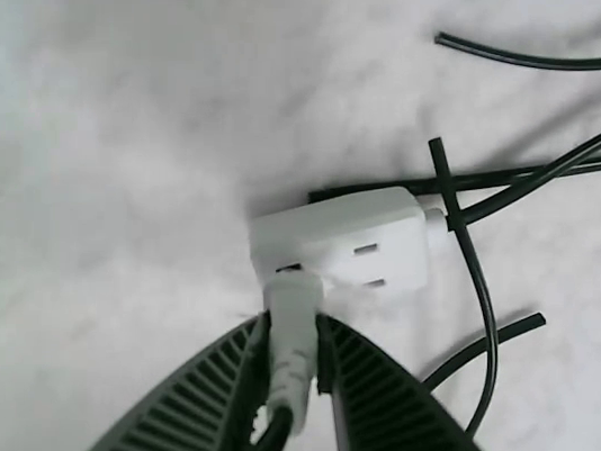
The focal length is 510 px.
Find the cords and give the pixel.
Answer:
(478, 283)

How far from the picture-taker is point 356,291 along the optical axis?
147 mm

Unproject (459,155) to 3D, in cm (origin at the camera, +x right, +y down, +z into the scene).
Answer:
(4.9, -2.1, 15.5)

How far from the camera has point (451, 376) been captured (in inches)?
7.18

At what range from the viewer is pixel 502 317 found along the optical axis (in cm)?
17.6

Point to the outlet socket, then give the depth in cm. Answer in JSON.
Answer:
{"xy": [346, 240], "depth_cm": 13.8}

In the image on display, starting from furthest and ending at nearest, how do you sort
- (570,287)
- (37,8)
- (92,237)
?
(570,287), (92,237), (37,8)

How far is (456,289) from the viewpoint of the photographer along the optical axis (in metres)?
0.17

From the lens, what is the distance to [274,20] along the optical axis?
0.451 ft

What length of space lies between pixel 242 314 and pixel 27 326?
0.07 meters

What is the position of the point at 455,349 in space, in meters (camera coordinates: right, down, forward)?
(0.055, 0.044, 0.178)

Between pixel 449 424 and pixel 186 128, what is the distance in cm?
10.2

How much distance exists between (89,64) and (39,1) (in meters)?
0.02

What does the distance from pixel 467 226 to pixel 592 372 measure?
0.08m

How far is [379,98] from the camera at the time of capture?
0.15 meters

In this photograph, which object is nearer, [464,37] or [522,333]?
[464,37]

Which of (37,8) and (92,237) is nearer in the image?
(37,8)

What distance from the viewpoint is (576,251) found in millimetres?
170

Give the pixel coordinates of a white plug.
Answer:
(292, 304)

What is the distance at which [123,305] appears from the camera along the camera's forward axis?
16.0cm
